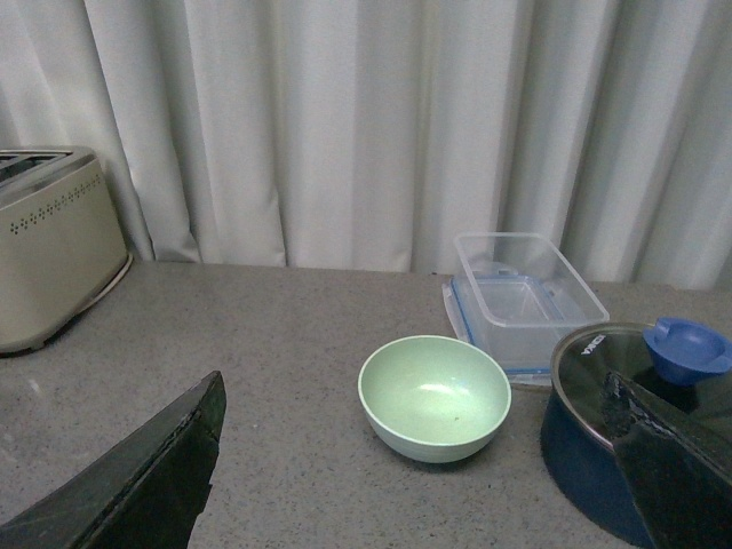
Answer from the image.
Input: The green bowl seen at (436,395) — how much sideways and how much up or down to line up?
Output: Right by 60mm and down by 254mm.
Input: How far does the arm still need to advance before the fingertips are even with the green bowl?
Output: 257mm.
